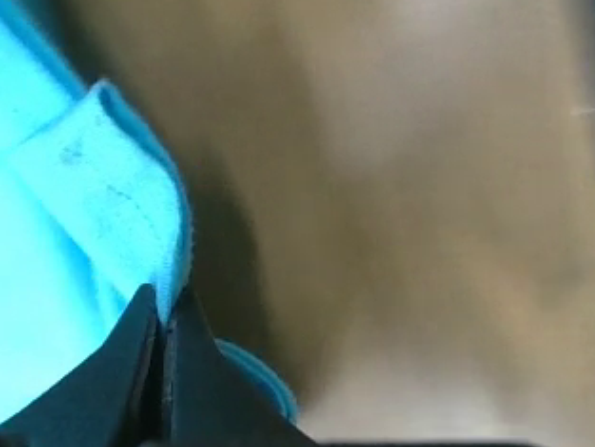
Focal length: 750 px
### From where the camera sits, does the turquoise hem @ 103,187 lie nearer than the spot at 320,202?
Yes.

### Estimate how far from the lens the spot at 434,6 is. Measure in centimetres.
Around 15.7cm.

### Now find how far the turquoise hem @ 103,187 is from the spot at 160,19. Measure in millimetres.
Around 56mm.

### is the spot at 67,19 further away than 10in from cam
No.

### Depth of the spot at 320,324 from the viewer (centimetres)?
Around 18.0cm.

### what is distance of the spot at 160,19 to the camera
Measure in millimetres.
Around 180mm.

